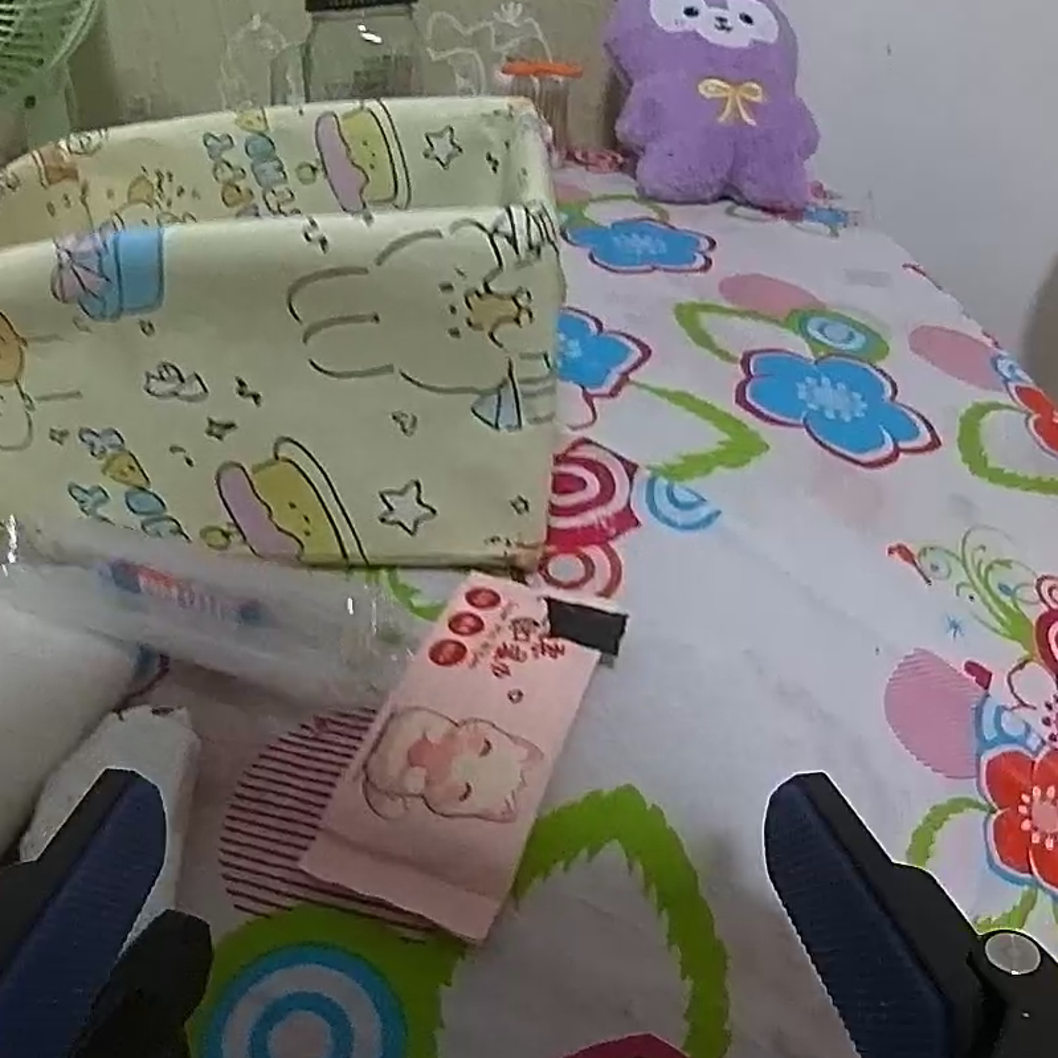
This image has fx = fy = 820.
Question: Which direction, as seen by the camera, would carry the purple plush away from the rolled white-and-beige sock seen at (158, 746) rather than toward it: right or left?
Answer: Right.

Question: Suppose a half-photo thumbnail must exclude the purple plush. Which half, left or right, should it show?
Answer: Left.

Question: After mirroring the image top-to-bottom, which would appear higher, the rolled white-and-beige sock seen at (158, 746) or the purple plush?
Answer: The rolled white-and-beige sock.

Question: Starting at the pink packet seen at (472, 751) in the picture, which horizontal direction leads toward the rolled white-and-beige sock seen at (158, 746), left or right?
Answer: Left.

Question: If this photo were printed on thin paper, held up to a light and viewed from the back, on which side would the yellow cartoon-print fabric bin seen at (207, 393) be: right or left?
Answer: Right.

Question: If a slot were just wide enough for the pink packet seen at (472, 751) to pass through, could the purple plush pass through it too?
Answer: No.

